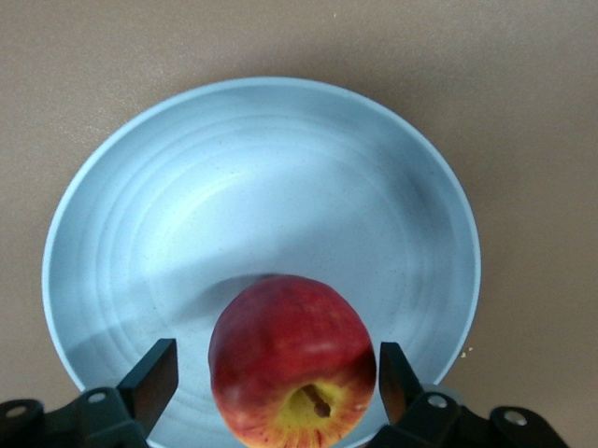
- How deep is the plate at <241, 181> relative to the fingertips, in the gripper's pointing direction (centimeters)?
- I'd say 1.2 cm.
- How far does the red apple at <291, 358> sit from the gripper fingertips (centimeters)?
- Approximately 3.6 cm.
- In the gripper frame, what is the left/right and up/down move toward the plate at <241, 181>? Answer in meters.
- Go 0.018 m left and 0.083 m up.
